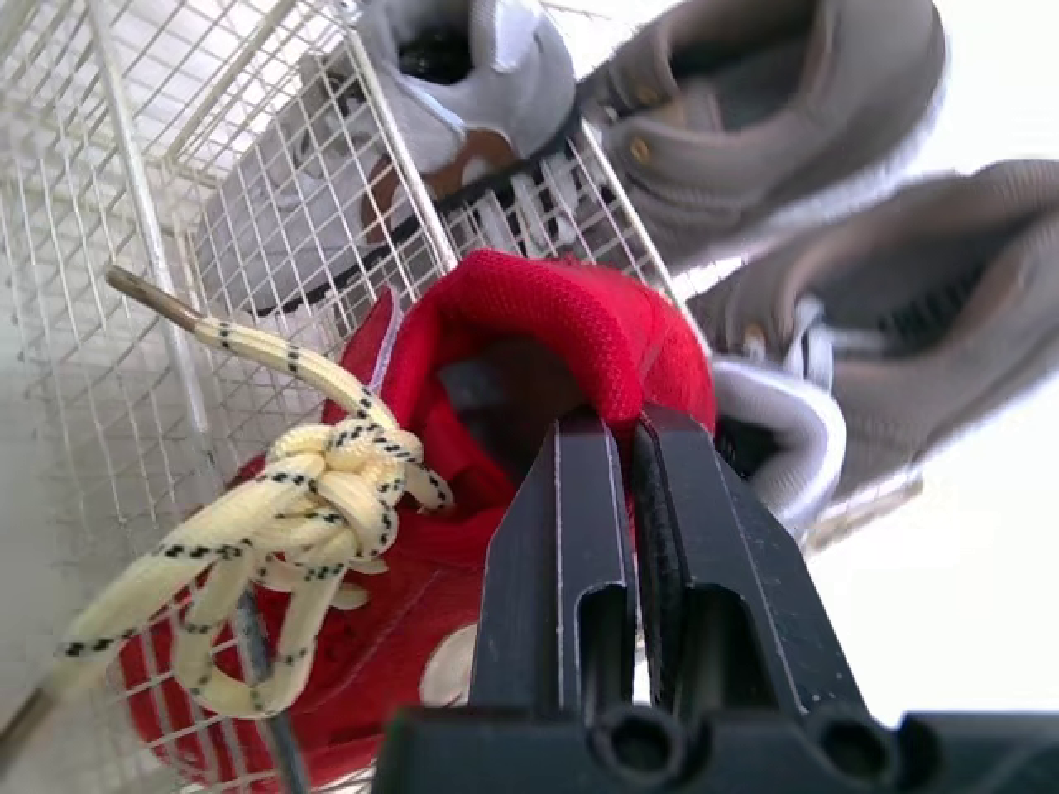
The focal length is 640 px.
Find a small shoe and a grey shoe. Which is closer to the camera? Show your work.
Small shoe: at (593, 338), depth ≈ 9.2 cm
Grey shoe: at (748, 106), depth ≈ 21.2 cm
Compare the depths: 9.2 < 21.2
Closer to the camera: small shoe
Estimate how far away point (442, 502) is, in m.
0.110
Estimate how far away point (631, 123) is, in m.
0.225
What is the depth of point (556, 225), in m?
0.249
